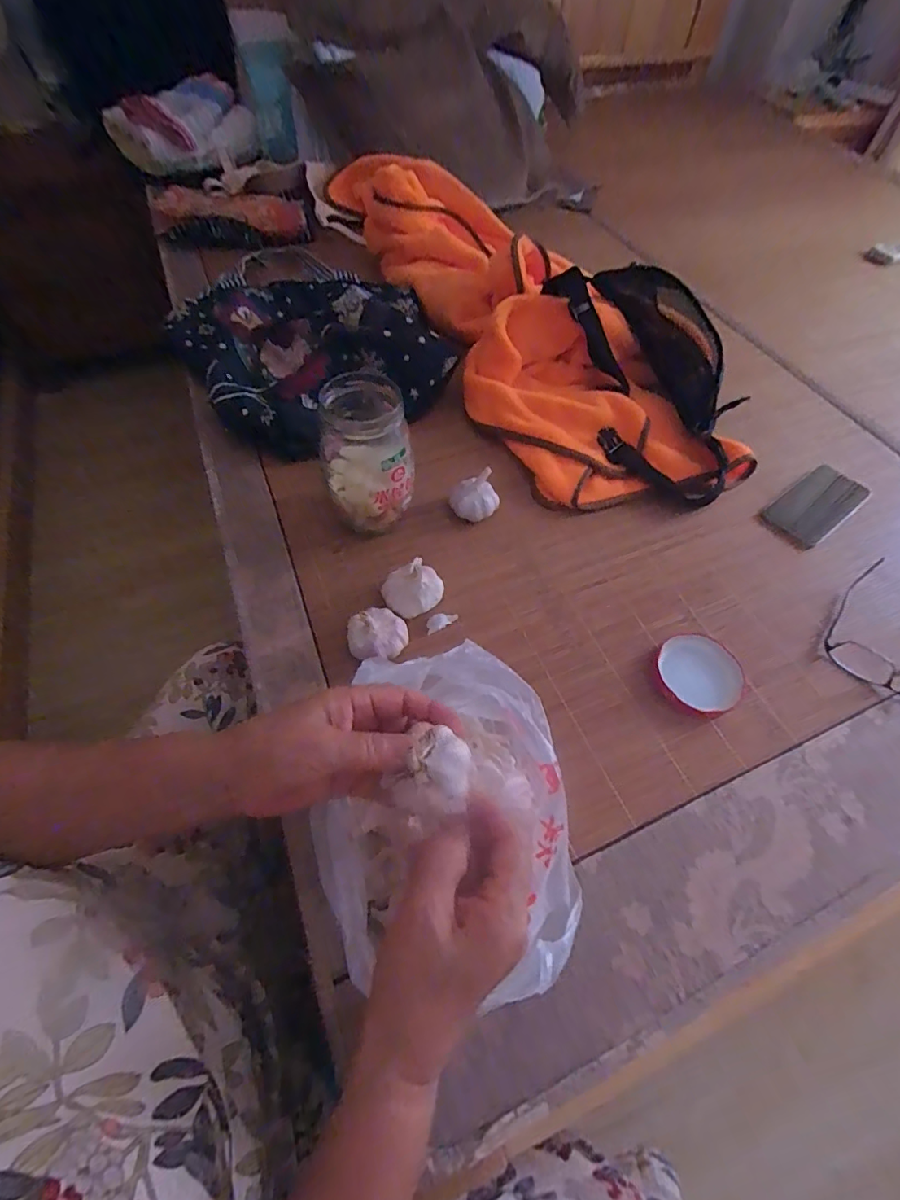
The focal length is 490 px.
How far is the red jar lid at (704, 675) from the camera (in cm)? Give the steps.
Opposite edges: (655, 675), (744, 675)
Actual size ≈ 8.4 cm
Apparent size = 744 - 655 = 89 px
Depth = focal length · actual size / apparent size = 490 · 8.4 / 89 = 46.2 cm
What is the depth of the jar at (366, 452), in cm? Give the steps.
Opposite edges: (352, 372), (378, 533)
Actual size ≈ 17.4 cm
Apparent size = √((378 - 352)² + (533 - 372)²) = 163 px
Depth = focal length · actual size / apparent size = 490 · 17.4 / 163 = 52.3 cm
